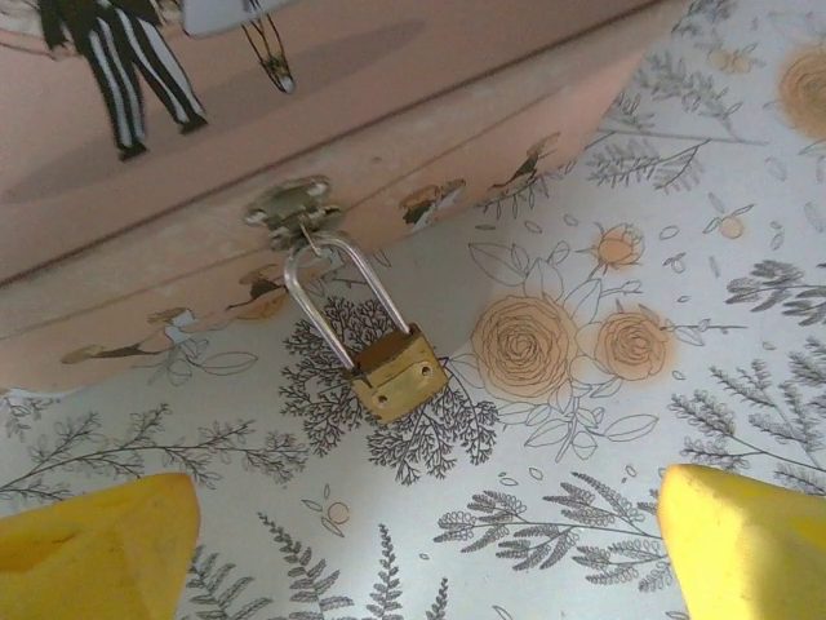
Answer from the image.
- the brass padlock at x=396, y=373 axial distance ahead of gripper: 3 inches.
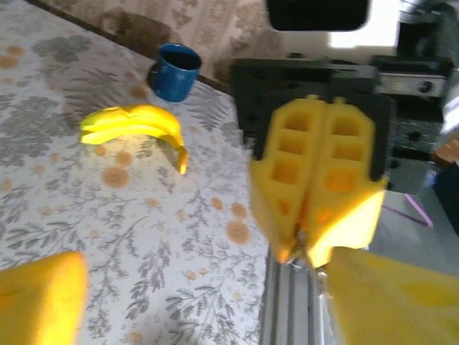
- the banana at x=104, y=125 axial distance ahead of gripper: 15 inches.
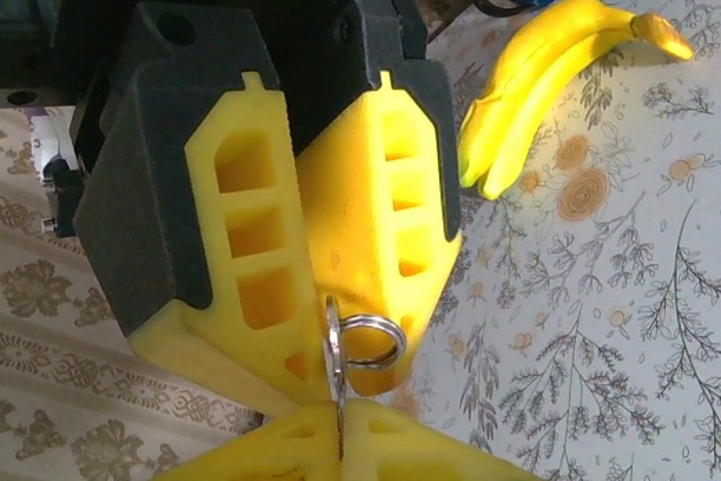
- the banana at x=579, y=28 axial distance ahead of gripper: 13 inches.
